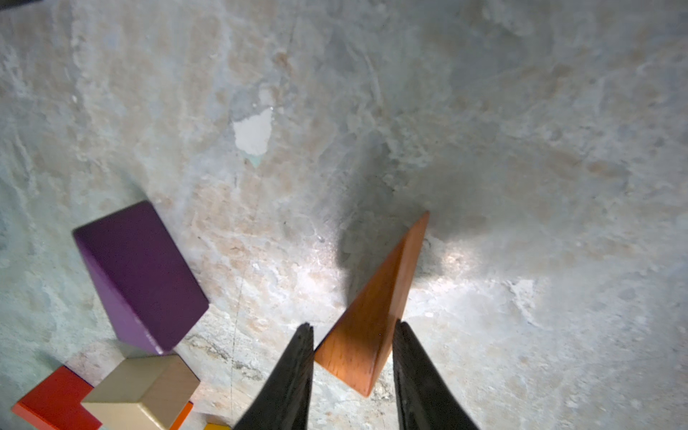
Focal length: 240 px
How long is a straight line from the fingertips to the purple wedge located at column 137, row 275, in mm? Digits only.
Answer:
96
